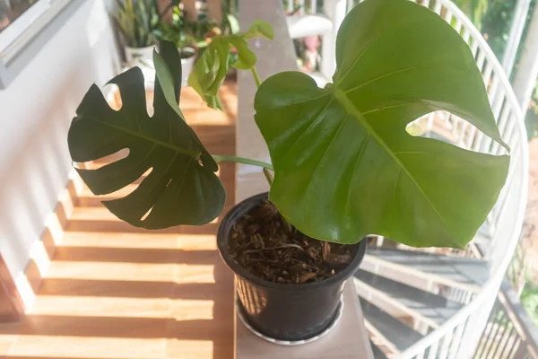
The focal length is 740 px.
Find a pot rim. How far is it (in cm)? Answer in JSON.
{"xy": [264, 282], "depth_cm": 94.9}
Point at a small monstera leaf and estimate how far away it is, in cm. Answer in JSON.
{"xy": [147, 149], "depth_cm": 97.6}
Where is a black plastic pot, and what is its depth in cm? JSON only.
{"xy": [280, 297], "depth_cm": 96.4}
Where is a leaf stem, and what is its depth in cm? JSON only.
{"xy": [241, 161], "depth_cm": 95.9}
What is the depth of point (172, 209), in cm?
95.5
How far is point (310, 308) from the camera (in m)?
0.994
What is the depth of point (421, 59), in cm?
83.0
